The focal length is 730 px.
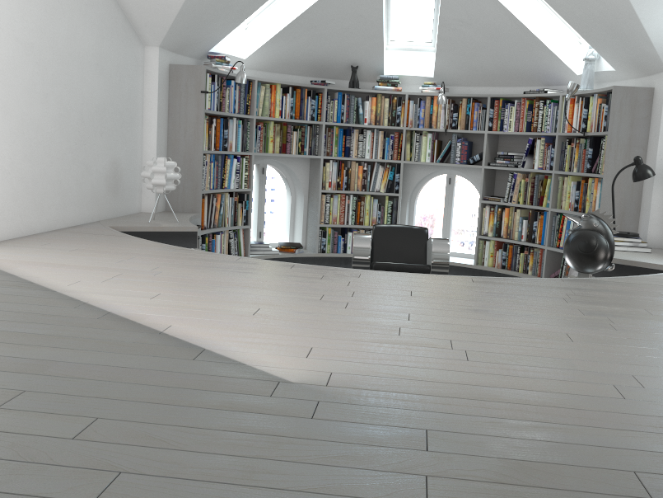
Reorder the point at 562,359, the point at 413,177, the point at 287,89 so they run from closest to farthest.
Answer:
the point at 562,359 < the point at 287,89 < the point at 413,177

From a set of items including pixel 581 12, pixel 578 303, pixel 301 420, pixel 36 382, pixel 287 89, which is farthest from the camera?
pixel 287 89

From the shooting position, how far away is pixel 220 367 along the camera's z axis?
2.20 metres

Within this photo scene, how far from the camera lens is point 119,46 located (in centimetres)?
597

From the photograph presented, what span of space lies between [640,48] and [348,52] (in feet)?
10.5

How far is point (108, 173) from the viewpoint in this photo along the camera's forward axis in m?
5.92

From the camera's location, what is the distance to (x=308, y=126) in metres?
8.19

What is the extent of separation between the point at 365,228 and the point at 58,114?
436 cm

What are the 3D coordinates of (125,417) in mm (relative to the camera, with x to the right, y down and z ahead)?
(-497, 407, 1767)

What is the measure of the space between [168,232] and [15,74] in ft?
5.51

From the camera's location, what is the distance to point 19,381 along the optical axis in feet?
6.50

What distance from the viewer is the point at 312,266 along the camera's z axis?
417 cm

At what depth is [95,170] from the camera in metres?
5.68

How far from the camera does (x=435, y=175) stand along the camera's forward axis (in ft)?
28.7

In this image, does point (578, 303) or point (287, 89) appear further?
point (287, 89)

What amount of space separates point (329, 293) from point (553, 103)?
4.86 m

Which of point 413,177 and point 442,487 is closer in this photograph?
point 442,487

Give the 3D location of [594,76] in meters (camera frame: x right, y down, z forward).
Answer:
(2.59, -1.70, 7.17)

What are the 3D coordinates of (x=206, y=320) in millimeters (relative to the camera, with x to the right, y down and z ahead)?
(-475, 270, 2775)

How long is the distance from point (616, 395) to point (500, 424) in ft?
1.65

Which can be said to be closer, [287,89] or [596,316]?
[596,316]

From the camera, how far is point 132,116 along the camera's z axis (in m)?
6.32

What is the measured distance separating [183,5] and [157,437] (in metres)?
4.86
